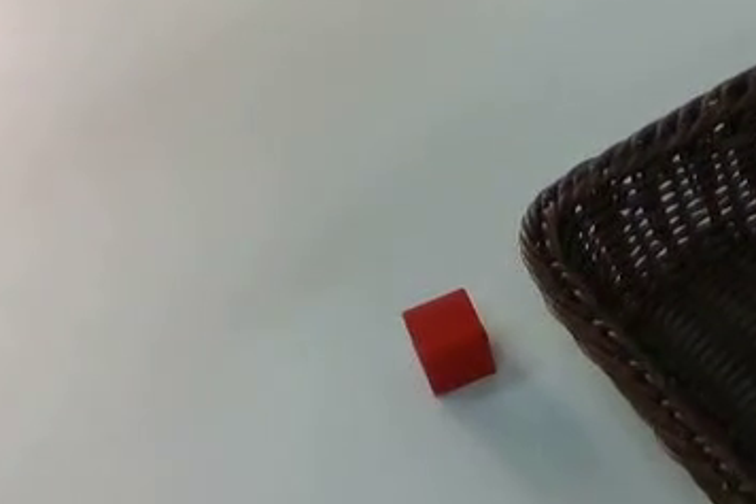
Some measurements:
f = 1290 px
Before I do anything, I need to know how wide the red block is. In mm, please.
About 28 millimeters.

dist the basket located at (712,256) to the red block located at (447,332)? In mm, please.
I get 123 millimeters.

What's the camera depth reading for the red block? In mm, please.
It's 539 millimeters away.

